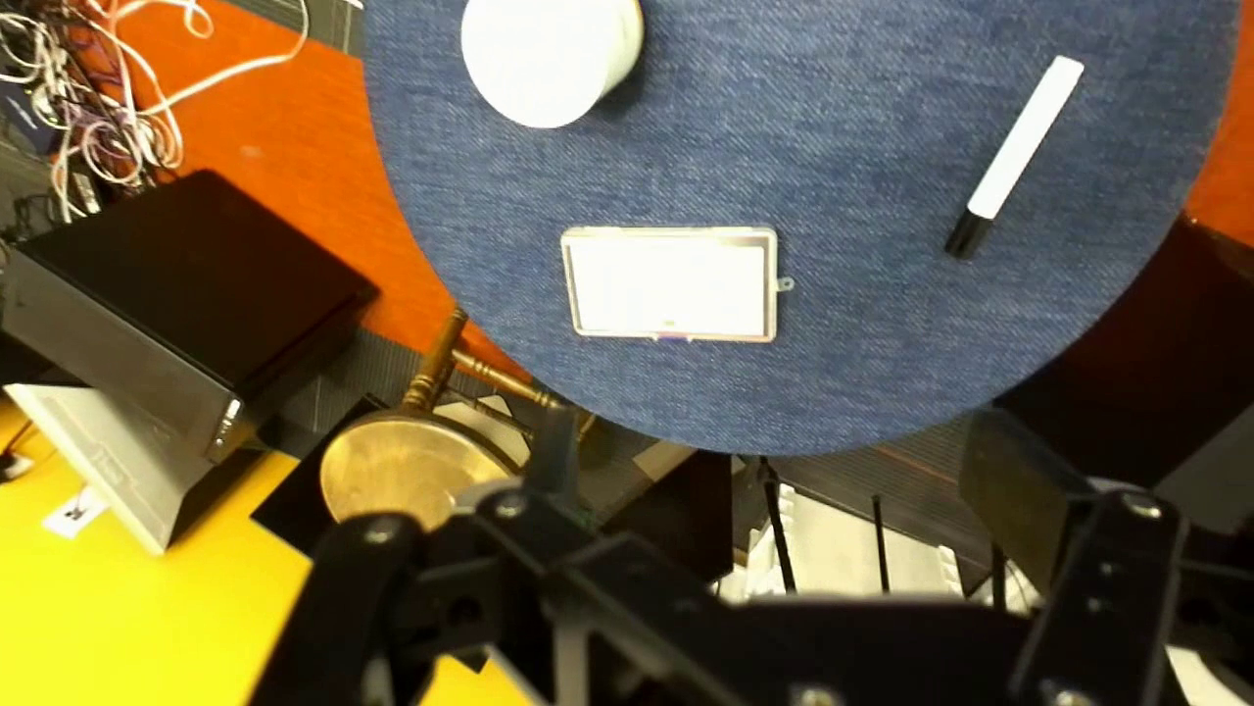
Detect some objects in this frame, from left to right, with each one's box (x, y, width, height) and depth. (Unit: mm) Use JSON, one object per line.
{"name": "black computer case", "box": [2, 172, 375, 291], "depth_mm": 1283}
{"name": "white cup", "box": [461, 0, 183, 128], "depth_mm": 411}
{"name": "white marker", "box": [945, 56, 139, 203], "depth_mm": 454}

